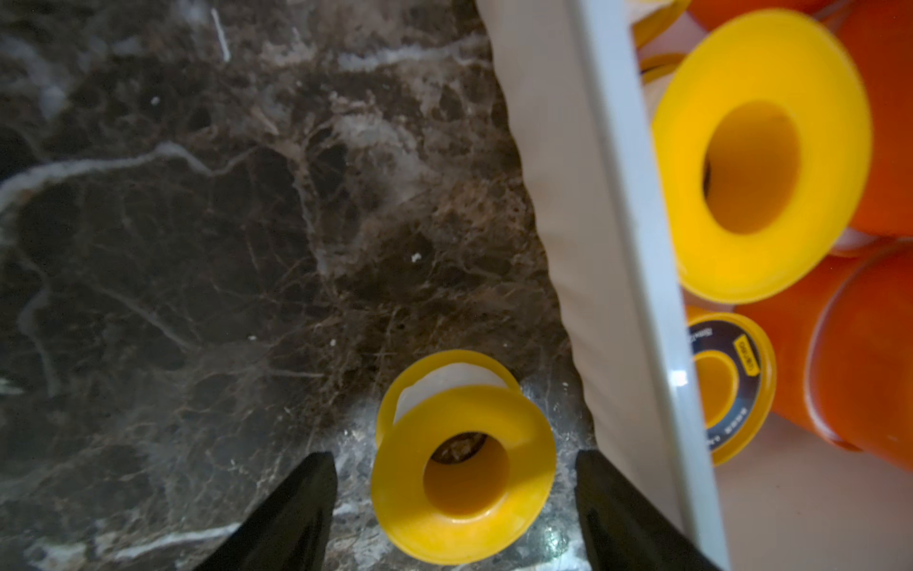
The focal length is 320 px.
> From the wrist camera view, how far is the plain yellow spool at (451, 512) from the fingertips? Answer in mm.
16 mm.
